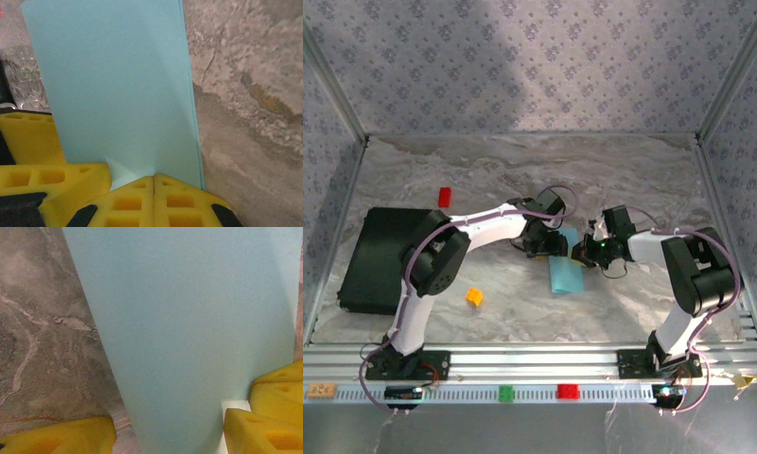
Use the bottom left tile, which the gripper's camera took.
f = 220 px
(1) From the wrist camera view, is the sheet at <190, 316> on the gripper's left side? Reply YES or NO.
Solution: NO
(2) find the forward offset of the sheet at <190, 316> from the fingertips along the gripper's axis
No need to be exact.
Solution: 1 centimeter along the approach axis.
